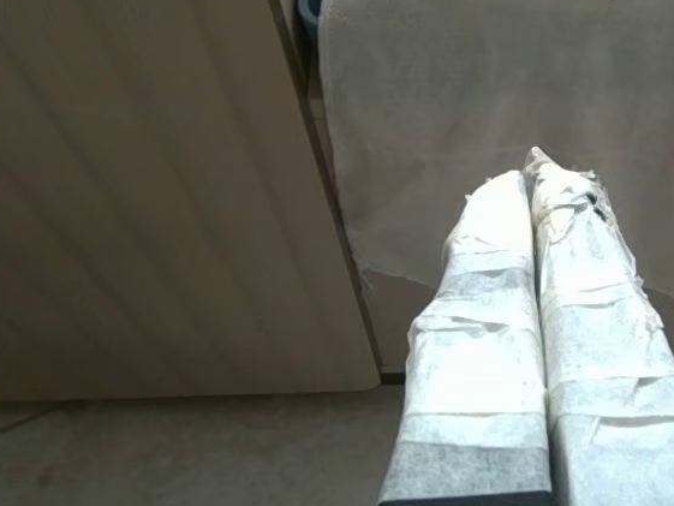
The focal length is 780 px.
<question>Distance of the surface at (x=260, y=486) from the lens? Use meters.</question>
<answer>Roughly 0.740 m from the viewpoint.</answer>
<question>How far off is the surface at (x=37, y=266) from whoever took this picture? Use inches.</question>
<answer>The depth is 21.3 in.</answer>
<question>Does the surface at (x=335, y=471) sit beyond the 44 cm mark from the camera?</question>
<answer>yes</answer>
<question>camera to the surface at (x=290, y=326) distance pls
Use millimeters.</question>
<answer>Around 605 mm.</answer>
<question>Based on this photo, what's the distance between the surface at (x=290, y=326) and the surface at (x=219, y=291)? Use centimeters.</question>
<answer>Straight line: 7.2 cm.</answer>
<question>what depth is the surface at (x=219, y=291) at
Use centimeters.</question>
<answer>About 55.8 cm.</answer>
